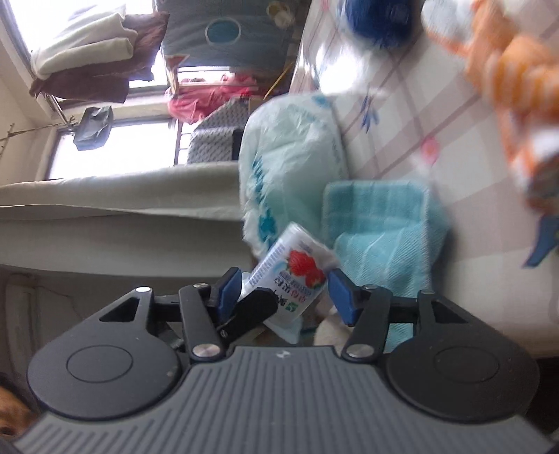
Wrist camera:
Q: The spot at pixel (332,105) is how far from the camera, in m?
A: 0.338 metres
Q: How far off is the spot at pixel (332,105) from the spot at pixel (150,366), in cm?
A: 35.9 centimetres
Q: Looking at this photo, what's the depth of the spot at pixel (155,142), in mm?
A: 2065 millimetres
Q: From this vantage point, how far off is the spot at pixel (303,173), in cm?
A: 26.9 centimetres
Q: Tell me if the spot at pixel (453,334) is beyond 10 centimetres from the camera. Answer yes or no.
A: No
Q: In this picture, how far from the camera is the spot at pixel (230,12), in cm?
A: 114.2 centimetres
